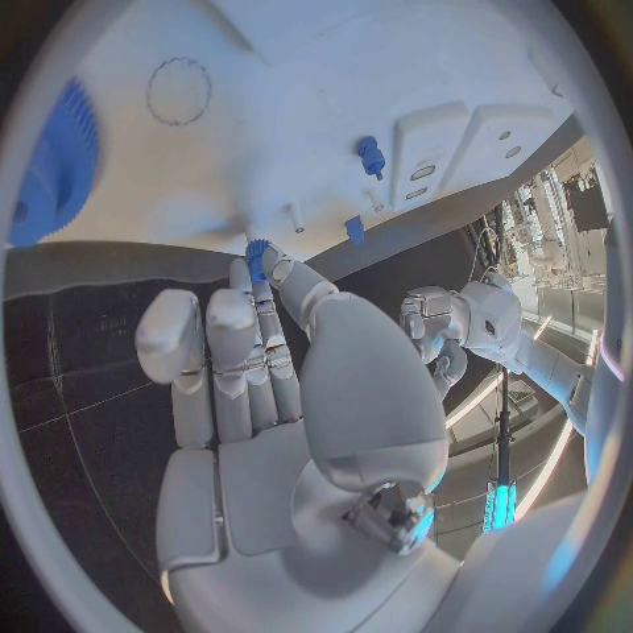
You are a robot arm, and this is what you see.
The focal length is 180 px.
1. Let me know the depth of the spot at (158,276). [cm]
13.9 centimetres
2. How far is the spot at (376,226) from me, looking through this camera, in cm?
24.8 centimetres
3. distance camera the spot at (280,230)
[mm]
165 millimetres
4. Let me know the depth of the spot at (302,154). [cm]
8.6 centimetres
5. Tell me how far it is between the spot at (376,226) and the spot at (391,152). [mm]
156 millimetres
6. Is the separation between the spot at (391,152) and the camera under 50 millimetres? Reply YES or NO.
NO
